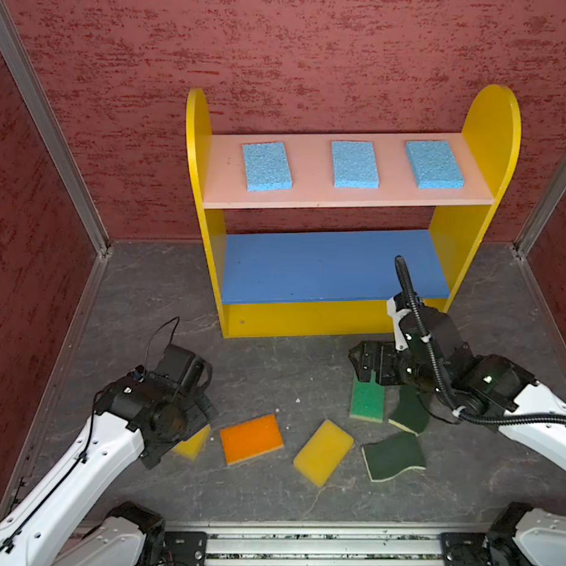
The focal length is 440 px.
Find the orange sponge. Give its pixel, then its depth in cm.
(242, 442), 87.5 cm
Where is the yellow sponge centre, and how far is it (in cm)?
(320, 460), 85.5 cm
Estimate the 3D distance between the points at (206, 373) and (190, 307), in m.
0.458
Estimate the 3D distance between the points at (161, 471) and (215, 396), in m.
0.176
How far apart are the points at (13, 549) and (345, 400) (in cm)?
64.8
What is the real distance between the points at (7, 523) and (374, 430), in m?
0.657
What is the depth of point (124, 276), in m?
1.176
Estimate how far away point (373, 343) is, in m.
0.698
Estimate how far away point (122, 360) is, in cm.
100.9
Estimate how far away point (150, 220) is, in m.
1.224
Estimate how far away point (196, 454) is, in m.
0.859
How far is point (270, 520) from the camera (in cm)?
80.0
